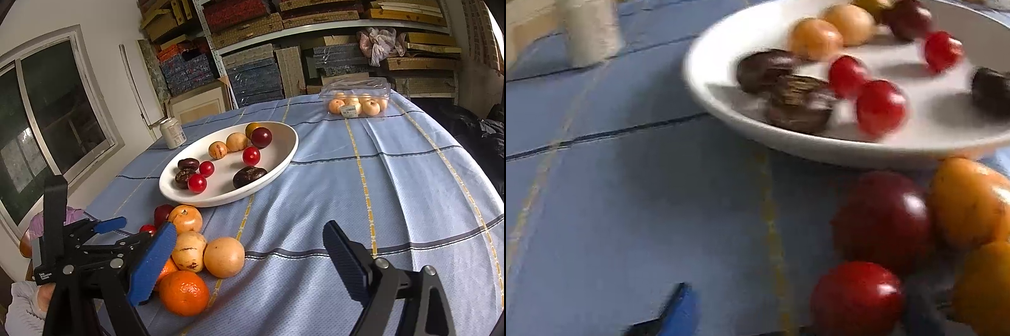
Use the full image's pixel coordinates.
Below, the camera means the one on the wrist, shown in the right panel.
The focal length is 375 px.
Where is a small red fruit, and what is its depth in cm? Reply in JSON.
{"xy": [858, 303], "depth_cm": 11.0}
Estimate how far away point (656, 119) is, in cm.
24.7
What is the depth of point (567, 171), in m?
0.216
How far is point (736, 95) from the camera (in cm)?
23.5
